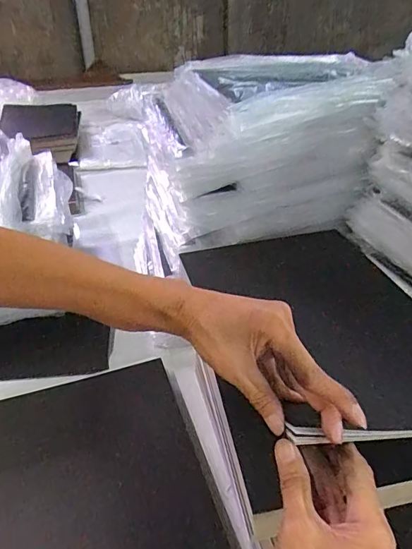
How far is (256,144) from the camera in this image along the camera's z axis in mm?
593

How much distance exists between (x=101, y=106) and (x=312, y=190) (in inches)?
63.22

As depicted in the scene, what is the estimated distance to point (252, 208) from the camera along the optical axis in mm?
655

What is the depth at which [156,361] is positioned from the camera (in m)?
0.696

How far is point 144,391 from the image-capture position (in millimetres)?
657

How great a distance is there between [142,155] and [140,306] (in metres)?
1.217

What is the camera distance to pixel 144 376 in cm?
67.7

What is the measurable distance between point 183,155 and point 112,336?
1.168 feet

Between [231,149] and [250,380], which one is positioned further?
[231,149]

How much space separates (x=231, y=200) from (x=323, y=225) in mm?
172

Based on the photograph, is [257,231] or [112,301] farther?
[257,231]

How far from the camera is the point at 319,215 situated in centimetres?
69.7

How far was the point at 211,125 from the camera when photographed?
60.5cm

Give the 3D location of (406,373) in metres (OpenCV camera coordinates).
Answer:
(0.240, 0.119, 0.511)

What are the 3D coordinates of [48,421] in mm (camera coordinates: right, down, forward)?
(-226, 210, 610)

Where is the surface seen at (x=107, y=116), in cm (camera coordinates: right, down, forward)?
(-45.5, -72.9, 197.2)

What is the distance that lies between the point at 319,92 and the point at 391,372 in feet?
1.296

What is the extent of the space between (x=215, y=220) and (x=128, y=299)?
1.139ft

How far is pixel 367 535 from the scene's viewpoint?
0.233m

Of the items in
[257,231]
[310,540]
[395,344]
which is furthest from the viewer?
[257,231]

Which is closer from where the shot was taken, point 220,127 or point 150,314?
point 150,314

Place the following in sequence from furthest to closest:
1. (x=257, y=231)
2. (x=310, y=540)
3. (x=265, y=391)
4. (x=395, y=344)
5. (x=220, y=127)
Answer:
1. (x=257, y=231)
2. (x=220, y=127)
3. (x=395, y=344)
4. (x=265, y=391)
5. (x=310, y=540)

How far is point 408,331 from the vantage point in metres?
0.542
